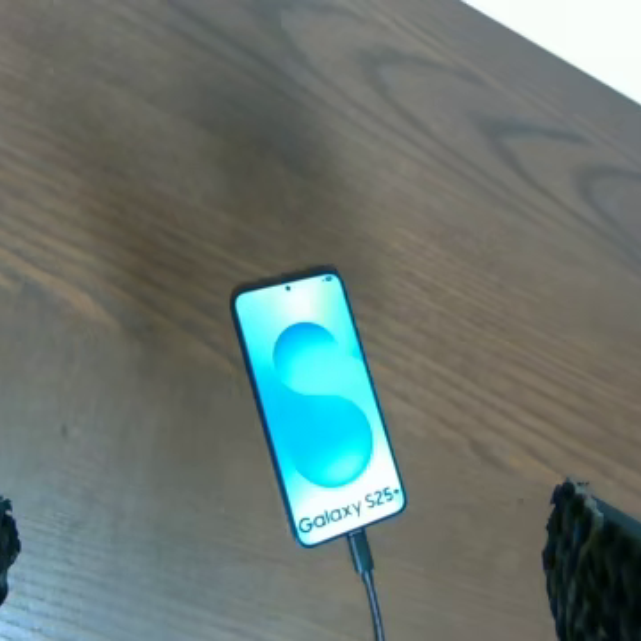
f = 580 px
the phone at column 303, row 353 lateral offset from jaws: Right by 0.011 meters.
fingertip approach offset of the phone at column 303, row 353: 0.243 meters.
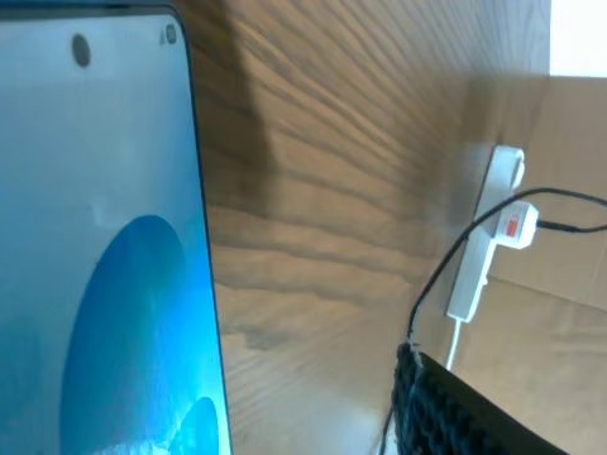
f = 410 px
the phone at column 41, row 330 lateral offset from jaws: Left by 0.039 meters.
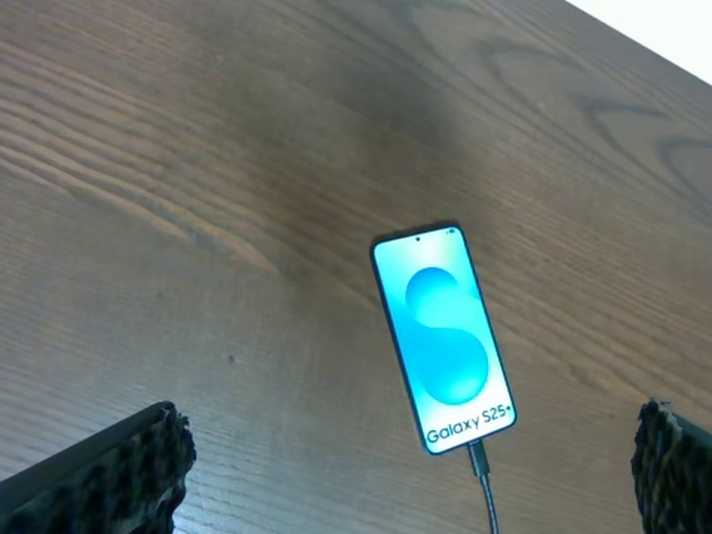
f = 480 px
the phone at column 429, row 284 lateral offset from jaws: Right by 0.009 meters.
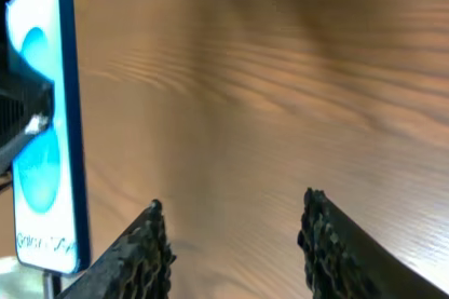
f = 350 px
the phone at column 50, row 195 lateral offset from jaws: Left by 0.087 meters.
